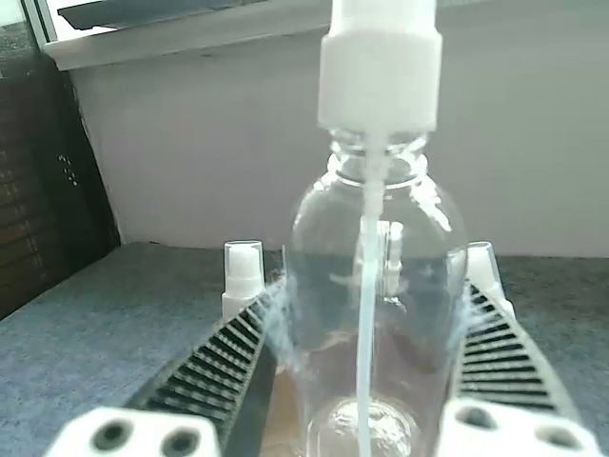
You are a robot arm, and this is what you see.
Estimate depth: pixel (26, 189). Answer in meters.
Approximately 0.506 meters.

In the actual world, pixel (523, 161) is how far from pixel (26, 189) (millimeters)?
Just about 541 millimeters.

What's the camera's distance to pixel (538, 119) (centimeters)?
Close to 38.2 centimeters.

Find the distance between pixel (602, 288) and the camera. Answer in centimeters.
Maybe 36.2 centimeters.

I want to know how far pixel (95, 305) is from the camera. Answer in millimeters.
About 470 millimeters from the camera.

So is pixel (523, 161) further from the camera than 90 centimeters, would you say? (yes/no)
No.

